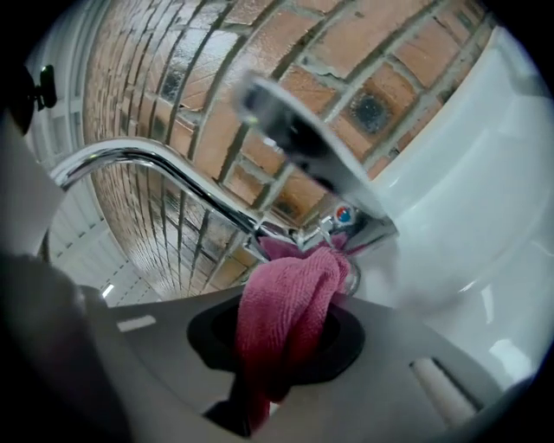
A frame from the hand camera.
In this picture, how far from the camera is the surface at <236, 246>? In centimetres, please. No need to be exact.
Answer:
23 cm
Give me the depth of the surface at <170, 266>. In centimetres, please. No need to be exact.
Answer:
47 cm
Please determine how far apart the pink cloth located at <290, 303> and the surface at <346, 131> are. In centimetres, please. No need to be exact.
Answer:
14 cm
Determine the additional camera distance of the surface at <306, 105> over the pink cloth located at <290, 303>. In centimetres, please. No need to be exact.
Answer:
4 cm
